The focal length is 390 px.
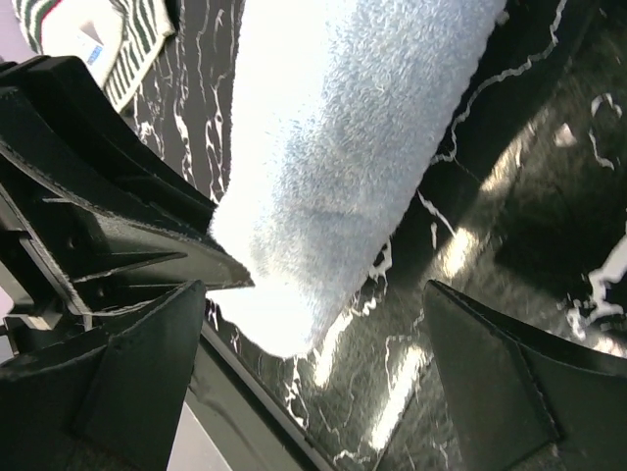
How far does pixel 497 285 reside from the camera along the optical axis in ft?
0.528

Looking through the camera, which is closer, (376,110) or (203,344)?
(376,110)

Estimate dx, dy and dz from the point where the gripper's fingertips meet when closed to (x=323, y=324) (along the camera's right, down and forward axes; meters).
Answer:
(0.004, 0.016, 0.011)

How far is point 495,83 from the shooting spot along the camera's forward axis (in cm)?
14.4

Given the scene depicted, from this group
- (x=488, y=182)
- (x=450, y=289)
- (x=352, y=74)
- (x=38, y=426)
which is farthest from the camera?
(x=488, y=182)

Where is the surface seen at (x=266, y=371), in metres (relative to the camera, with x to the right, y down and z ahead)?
(-0.042, 0.110, 0.320)

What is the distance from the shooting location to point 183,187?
18.0cm

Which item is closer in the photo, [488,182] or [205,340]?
[488,182]

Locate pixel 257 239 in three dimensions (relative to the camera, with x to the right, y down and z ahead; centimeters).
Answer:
(-2.2, 0.0, 14.0)

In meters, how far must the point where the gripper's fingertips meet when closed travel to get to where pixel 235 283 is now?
0.047

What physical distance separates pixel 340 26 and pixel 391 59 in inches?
0.63

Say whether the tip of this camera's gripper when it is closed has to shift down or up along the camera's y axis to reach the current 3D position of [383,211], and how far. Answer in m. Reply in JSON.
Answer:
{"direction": "up", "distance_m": 0.029}

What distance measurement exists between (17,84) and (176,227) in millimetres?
78

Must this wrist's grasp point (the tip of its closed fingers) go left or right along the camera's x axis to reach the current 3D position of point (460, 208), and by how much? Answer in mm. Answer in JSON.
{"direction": "right", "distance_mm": 64}

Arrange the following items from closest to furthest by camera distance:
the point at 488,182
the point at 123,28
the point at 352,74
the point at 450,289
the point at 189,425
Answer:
the point at 352,74
the point at 450,289
the point at 488,182
the point at 123,28
the point at 189,425

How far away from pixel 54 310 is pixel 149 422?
10.0cm

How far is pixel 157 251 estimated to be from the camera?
16.9 cm

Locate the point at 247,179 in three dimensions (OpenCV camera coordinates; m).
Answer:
(-0.023, -0.020, 0.127)

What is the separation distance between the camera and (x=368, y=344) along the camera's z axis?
22.5 cm

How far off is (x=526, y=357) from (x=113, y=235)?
15.8 cm

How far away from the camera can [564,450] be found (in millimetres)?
68

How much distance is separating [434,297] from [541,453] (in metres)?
0.066

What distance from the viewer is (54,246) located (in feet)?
0.499

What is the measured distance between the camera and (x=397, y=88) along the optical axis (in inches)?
4.16

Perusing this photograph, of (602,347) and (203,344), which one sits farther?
(203,344)

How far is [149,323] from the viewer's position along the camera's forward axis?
0.330ft

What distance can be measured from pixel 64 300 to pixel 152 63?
0.254 meters
